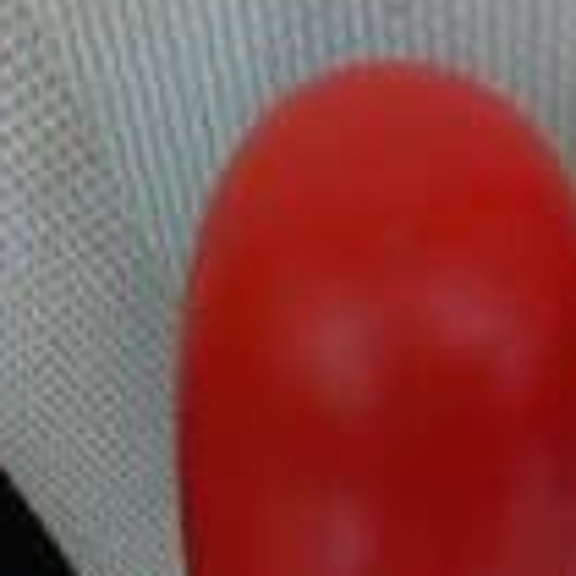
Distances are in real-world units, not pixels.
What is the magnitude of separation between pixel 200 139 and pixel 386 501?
0.06 m

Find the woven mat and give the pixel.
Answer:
(85,117)

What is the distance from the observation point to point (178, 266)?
0.12 meters

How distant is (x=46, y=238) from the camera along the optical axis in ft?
0.38

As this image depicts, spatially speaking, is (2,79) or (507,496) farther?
(2,79)

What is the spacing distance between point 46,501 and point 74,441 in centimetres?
1.3

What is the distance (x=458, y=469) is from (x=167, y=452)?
0.08 metres

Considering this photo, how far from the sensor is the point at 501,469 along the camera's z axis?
0.217ft

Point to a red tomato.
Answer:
(397, 364)

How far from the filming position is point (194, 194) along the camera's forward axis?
11.4 centimetres

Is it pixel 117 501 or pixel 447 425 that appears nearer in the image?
pixel 447 425

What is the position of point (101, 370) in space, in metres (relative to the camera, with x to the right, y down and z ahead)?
(-0.035, 0.012, 0.127)

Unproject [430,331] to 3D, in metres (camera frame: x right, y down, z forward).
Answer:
(0.014, 0.003, 0.064)

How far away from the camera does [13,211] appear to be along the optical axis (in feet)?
0.38

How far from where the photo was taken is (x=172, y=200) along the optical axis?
0.376 ft

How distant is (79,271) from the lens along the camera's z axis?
0.12 metres

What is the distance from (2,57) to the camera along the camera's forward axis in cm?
10.6

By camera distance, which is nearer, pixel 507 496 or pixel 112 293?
pixel 507 496
